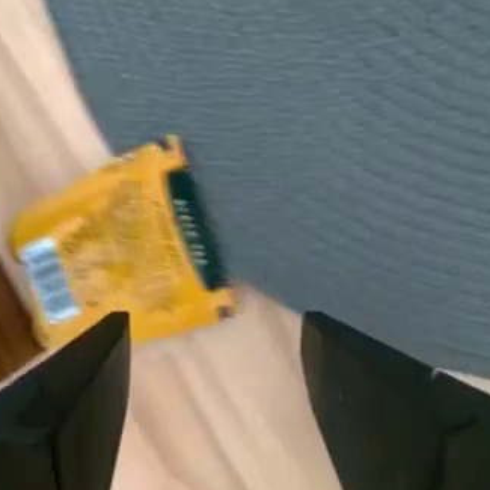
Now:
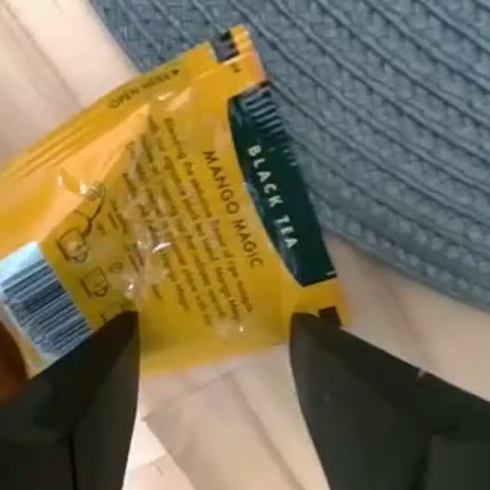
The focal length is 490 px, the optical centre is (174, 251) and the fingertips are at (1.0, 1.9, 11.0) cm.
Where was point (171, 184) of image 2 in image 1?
[132, 218]
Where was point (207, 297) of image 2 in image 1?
[149, 293]
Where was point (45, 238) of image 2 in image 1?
[57, 239]
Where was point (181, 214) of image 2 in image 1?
[137, 237]
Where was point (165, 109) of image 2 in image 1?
[130, 176]
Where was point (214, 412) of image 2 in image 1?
[159, 383]
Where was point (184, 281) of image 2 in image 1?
[136, 280]
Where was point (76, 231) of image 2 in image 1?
[75, 238]
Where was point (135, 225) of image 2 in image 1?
[110, 240]
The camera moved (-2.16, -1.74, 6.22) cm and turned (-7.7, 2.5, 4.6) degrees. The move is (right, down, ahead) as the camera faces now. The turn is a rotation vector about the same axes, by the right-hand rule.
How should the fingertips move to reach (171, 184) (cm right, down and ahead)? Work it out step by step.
Same point in image 1: (132, 218)
Lens distortion: small
With the camera's turn undone = (132, 218) rotated by (7.7, -2.5, -4.6) degrees = (104, 155)
Disparity in x = 104 − 171 = -67 px
Pixels from centre = 104 − 174 = -70 px
Depth = (focal length × move right − pixels from centre × move ahead) ÷ disparity = (490 × (-2.16) − (-70) × 6.22) ÷ (-67) = (-1058.4 − (-435.4)) ÷ (-67) = -623 ÷ (-67) = 9.3 cm
Right of the camera = (x − centre x) × depth ÷ focal length = (171 − 174) × 9.3 ÷ 490 = -0.1 cm
Down from the camera = (y − centre y) × depth ÷ focal length = (184 − 251) × 9.3 ÷ 490 = -1.3 cm
From the fingertips = (right, down, depth) − fingertips = (-0.1, -1.3, 9.3) − (1.0, 1.9, 11.0) = (-1.1, -3.2, -1.7) cm
Between the fingers? no
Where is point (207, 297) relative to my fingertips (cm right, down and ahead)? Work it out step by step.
Same point in image 1: (149, 293)
Lens distortion: small
With the camera's turn undone = (149, 293) rotated by (7.7, -2.5, -4.6) degrees = (128, 230)
Disparity in x = 128 − 207 = -79 px
Pixels from centre = 128 − 174 = -46 px
Depth = (focal length × move right − pixels from centre × move ahead) ÷ disparity = (490 × (-2.16) − (-46) × 6.22) ÷ (-79) = (-1058.4 − (-286.12)) ÷ (-79) = -772.28 ÷ (-79) = 9.8 cm
Right of the camera = (x − centre x) × depth ÷ focal length = (207 − 174) × 9.8 ÷ 490 = 0.7 cm
Down from the camera = (y − centre y) × depth ÷ focal length = (297 − 251) × 9.8 ÷ 490 = 0.9 cm
From the fingertips = (right, down, depth) − fingertips = (0.7, 0.9, 9.8) − (1.0, 1.9, 11.0) = (-0.3, -1.0, -1.2) cm
Between the fingers? maybe
